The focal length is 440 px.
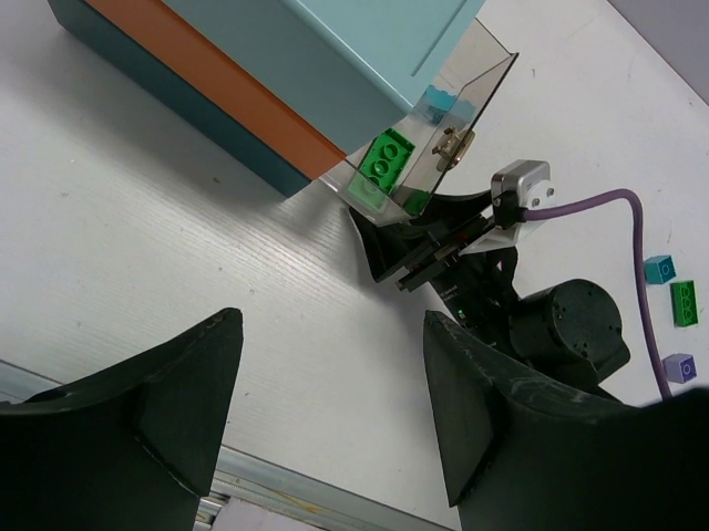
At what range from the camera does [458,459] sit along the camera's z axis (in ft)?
0.33

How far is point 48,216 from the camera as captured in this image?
343mm

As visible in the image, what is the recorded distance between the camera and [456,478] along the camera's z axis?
0.10 meters

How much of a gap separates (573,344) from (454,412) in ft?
0.74

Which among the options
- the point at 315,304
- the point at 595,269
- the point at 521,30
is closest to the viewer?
the point at 315,304

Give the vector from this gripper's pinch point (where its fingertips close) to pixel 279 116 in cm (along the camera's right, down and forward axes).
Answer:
(-3.6, -11.2, 12.0)

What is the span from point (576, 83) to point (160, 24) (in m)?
0.52

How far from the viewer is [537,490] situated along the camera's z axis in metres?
0.06

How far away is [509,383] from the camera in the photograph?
83 mm

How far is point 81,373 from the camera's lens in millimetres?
349

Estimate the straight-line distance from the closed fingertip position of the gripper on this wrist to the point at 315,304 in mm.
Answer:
275

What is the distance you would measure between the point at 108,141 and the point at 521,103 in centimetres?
45.2

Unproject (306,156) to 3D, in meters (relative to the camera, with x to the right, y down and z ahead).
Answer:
(-0.027, -0.078, 0.300)

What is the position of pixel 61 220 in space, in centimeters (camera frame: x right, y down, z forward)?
(-22.9, -3.9, 34.6)

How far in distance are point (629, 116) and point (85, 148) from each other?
2.167 ft

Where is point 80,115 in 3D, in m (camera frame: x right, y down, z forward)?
(-0.217, -0.126, 0.352)

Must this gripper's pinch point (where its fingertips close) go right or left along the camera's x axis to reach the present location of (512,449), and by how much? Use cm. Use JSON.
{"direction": "right", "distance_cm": 3.2}

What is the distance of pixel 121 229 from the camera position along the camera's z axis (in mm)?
362

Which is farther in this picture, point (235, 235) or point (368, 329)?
point (368, 329)

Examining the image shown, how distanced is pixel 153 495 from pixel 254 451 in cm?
34.0

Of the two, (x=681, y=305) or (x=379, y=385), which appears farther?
(x=681, y=305)

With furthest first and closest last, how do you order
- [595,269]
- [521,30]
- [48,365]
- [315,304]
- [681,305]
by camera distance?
[681,305] > [595,269] > [521,30] > [315,304] > [48,365]

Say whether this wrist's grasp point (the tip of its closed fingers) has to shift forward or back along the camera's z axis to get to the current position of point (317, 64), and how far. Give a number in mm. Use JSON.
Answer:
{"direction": "forward", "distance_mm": 53}

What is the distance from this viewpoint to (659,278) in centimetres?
57.9

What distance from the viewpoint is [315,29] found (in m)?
0.18

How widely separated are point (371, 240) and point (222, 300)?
14.8 centimetres

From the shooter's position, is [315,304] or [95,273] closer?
[95,273]
